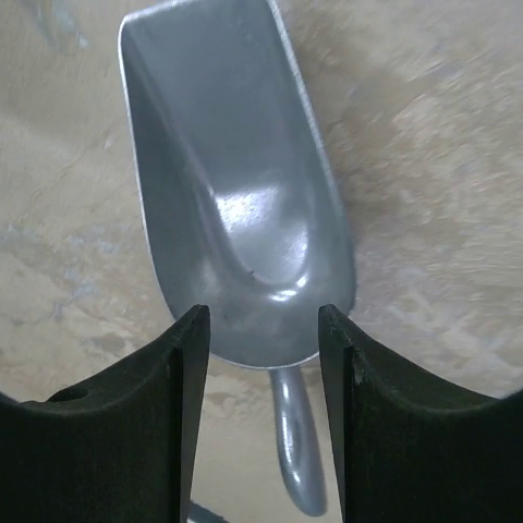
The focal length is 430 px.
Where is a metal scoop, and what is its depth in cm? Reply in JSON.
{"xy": [245, 222], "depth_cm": 19.3}
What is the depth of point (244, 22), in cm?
14.4
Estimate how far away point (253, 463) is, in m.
0.27
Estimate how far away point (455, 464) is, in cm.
4.9
